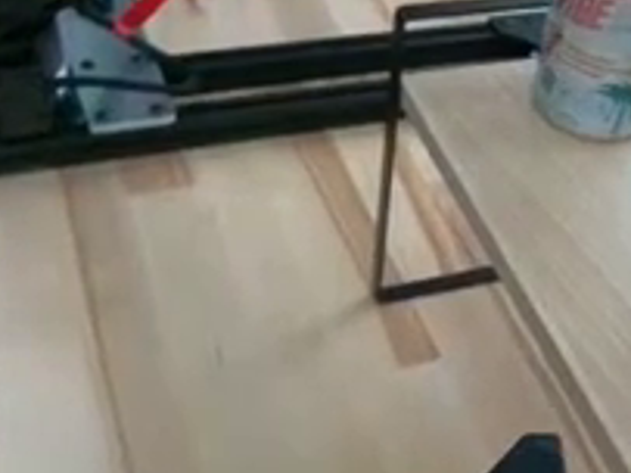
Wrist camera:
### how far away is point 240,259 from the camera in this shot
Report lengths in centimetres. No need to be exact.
About 59 centimetres from the camera.

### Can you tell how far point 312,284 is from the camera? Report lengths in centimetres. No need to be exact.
I'd say 58 centimetres.

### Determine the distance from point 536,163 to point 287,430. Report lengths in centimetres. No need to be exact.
I'd say 18 centimetres.

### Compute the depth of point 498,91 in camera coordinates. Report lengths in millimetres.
Maybe 467 millimetres.

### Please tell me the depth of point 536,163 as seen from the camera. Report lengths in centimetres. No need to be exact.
Approximately 43 centimetres.

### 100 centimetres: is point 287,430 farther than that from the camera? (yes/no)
No.

